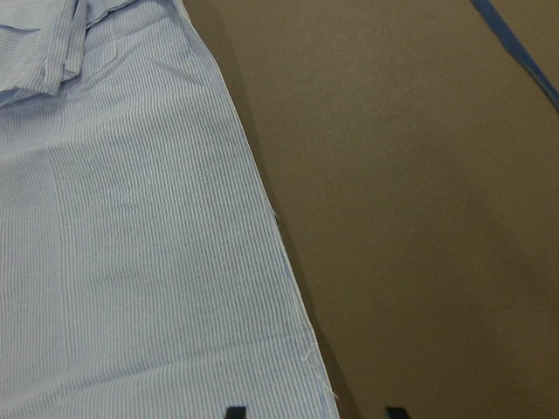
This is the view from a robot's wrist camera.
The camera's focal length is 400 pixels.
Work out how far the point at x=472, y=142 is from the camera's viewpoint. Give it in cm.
24

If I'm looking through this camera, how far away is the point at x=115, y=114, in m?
0.32

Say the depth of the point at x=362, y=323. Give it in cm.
22

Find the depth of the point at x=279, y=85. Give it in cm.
29

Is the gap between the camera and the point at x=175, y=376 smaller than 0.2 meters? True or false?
false

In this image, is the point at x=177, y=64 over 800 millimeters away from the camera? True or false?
false

